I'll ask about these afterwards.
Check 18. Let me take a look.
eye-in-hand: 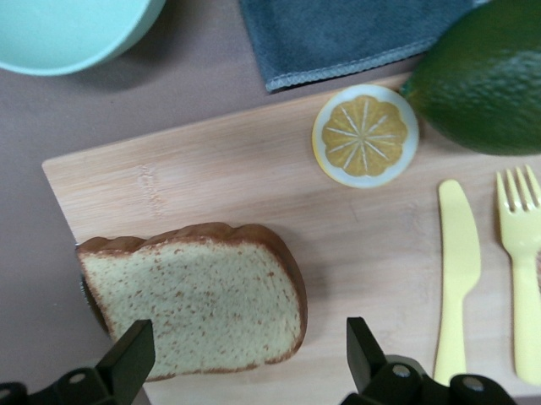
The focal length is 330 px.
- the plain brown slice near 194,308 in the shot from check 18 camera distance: 22.3 cm
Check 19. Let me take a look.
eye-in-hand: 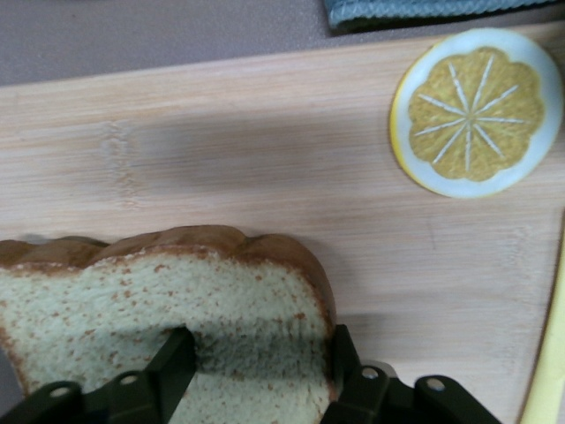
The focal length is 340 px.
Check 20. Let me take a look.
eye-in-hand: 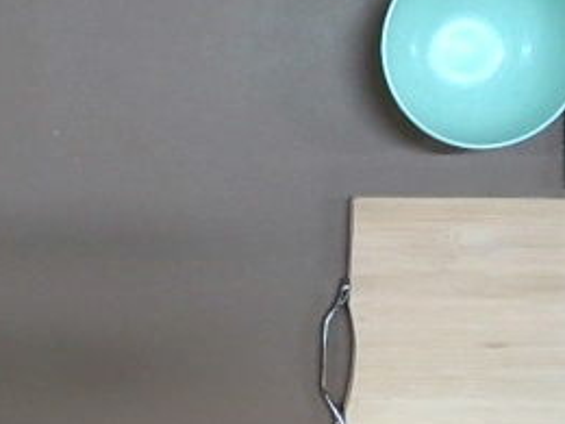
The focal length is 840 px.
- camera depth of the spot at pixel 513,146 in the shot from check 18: 13.5 cm
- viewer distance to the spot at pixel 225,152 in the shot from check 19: 13.5 cm
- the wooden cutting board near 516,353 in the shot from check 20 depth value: 63.0 cm
